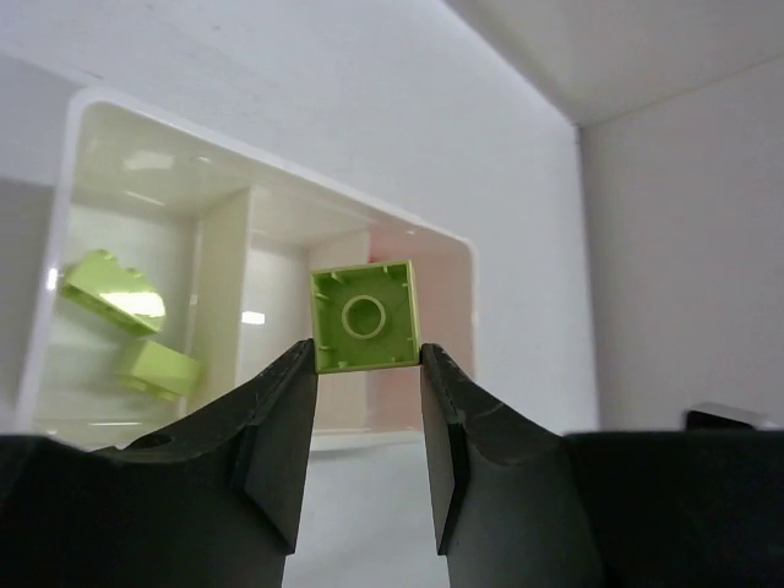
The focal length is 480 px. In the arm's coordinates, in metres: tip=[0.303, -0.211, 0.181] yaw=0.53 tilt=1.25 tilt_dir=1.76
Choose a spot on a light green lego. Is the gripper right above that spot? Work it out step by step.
Light green lego: at (363, 305)
Going straight down, the gripper lands at: (376, 353)
Gap right in the image ~ -0.004 m
Gap up in the image ~ 0.015 m
Image right, in the arm's axes = (cos(yaw), sin(yaw)) = (cos(0.53), sin(0.53)) = (0.863, 0.506)
Image up, in the arm's axes = (-sin(yaw), cos(yaw)) = (-0.506, 0.863)
Move = gap right * image right + gap up * image up = -0.004 * (0.863, 0.506) + 0.015 * (-0.506, 0.863) = (-0.011, 0.011) m
Goal = tip + move = (0.303, -0.211) + (-0.011, 0.011) = (0.292, -0.200) m
Distance to move = sqrt((-0.011)**2 + 0.011**2) = 0.016 m
Lined up (within 0.02 m)? 0.016 < 0.02, so yes
